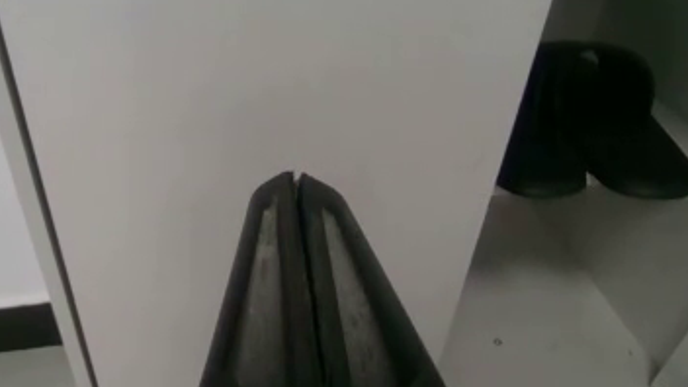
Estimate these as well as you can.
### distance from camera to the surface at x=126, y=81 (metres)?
about 0.33 meters

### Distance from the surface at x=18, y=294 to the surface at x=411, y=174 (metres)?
about 0.58 meters

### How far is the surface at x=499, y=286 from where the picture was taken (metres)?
about 0.82 meters

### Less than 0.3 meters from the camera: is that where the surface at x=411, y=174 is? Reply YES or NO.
NO

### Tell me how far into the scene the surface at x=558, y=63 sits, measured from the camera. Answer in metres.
about 0.67 meters

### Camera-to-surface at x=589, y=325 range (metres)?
about 0.79 meters

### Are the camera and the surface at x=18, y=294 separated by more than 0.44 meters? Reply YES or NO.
YES

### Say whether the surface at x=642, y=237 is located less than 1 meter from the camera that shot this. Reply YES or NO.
YES

